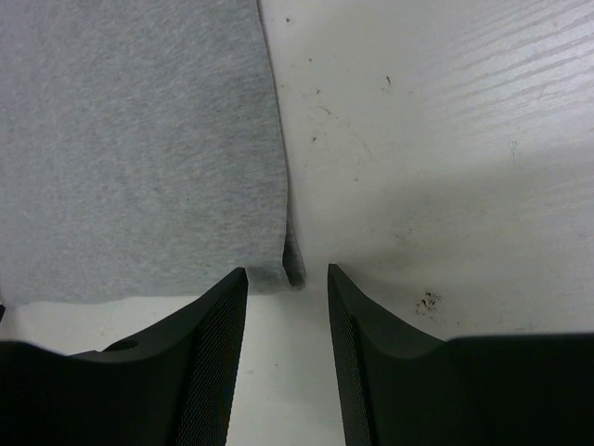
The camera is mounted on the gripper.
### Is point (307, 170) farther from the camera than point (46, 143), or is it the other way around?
point (46, 143)

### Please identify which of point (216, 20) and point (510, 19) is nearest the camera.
point (510, 19)

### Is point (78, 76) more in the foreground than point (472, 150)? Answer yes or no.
no

